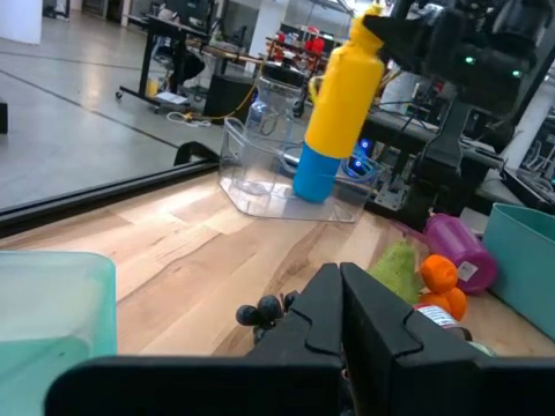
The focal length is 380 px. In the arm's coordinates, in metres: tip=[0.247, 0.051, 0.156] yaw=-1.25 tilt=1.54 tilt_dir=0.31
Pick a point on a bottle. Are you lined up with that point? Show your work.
Bottle: pixel (342, 99)
Spot straight below the gripper: below the picture
Gap right in the picture ≈ 0.028 m
Gap up in the picture ≈ 0.399 m
Picture right, in the arm's axes = (cos(yaw), sin(yaw)) = (cos(-1.25), sin(-1.25)) = (0.315, -0.949)
Picture up, in the arm's axes = (-sin(yaw), cos(yaw)) = (0.949, 0.315)
Move = gap right · picture right + gap up · picture up = 0.028 · (0.315, -0.949) + 0.399 · (0.949, 0.315) = (0.387, 0.099) m
Target = tip + move = (0.247, 0.051) + (0.387, 0.099) = (0.634, 0.150) m
Distance to move = √(0.387² + 0.099²) = 0.399 m
Lined up (within 0.02 m)? 0.399 ≥ 0.02, so no
